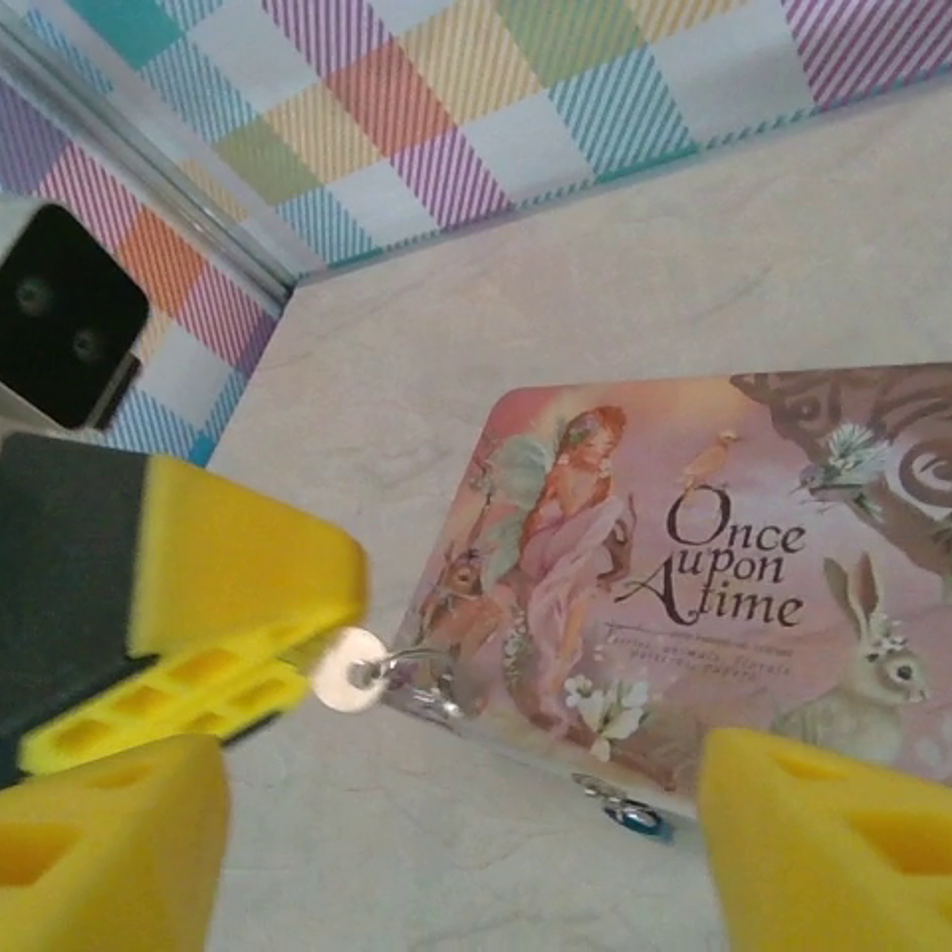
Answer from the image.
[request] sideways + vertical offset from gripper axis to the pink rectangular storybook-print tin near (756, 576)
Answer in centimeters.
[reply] Aligning the claw with the pink rectangular storybook-print tin near (756, 576) in the gripper frame takes 11.1 centimeters to the right and 8.6 centimeters down.
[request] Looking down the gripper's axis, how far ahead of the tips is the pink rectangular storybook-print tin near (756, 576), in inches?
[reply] About 6.9 inches.
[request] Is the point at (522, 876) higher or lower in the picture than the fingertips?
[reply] In the picture, the point at (522, 876) appears lower than the fingertips.
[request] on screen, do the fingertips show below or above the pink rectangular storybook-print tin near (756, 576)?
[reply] In the photo, the fingertips are below the pink rectangular storybook-print tin near (756, 576).
